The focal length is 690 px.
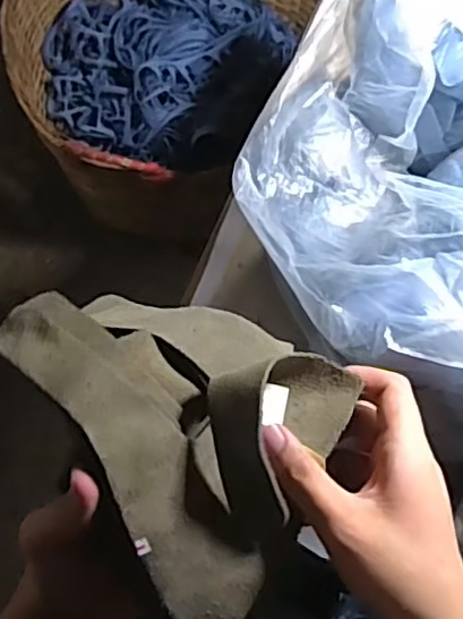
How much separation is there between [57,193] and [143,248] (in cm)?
24.4

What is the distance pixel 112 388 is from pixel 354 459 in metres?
0.15

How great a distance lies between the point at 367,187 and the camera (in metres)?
0.56

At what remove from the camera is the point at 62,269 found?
1.67 meters

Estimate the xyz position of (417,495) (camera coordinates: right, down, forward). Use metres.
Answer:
(0.092, 0.092, 0.338)

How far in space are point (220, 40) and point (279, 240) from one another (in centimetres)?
101.9

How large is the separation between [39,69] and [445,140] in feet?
3.73

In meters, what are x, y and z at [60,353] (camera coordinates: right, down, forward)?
(-0.085, 0.022, 0.348)

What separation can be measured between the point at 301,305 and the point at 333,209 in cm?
11.9

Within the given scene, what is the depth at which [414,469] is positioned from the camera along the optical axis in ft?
1.13

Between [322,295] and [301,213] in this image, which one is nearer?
[322,295]

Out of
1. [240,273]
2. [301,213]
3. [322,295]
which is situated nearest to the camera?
[322,295]

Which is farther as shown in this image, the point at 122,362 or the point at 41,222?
the point at 41,222

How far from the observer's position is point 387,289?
0.43 meters

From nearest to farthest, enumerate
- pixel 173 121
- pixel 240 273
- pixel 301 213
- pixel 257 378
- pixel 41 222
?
pixel 257 378 → pixel 301 213 → pixel 240 273 → pixel 173 121 → pixel 41 222

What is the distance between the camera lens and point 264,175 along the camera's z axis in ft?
1.75

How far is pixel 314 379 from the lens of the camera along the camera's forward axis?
14.44 inches

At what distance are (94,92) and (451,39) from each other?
103.5 centimetres

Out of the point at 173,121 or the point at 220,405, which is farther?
the point at 173,121

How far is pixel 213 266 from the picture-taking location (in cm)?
73.5

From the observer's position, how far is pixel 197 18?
54.97 inches

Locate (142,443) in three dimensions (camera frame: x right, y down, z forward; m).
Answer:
(-0.044, 0.066, 0.343)

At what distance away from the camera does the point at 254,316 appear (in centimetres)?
70.7
